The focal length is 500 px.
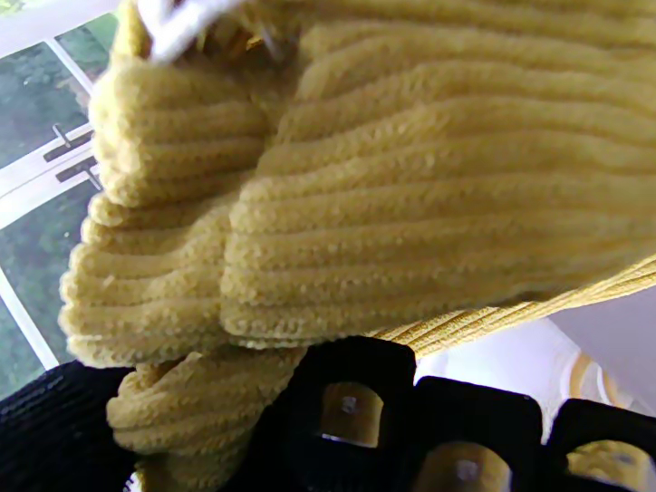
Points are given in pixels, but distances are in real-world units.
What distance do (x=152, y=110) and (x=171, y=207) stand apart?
0.054ft

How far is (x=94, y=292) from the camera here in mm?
86

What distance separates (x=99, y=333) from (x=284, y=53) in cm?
5.7

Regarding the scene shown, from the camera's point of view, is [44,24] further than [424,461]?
Yes

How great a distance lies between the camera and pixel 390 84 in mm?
85

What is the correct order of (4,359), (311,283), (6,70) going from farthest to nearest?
(6,70)
(4,359)
(311,283)

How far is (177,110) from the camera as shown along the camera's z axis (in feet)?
0.275

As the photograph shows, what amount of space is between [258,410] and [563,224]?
63 mm

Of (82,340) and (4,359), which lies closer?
(82,340)

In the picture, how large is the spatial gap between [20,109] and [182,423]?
0.644m

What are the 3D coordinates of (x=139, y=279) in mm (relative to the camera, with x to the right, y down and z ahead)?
(-33, 6, 86)

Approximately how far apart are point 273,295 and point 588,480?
6.2 cm

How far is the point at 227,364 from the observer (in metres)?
0.088

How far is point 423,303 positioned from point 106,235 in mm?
57

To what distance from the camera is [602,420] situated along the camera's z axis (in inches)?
3.64

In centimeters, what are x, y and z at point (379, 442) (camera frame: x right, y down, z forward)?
(0.9, 3.6, 8.9)

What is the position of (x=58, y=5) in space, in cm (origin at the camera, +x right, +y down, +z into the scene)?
(-37.1, -32.7, 69.7)

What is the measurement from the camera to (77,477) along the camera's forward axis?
78 millimetres

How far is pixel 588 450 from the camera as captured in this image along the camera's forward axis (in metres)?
0.088

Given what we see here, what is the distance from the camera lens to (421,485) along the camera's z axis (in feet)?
0.269

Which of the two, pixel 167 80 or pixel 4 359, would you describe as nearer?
pixel 167 80

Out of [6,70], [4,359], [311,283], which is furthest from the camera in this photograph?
[6,70]

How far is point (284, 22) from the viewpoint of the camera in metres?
0.085
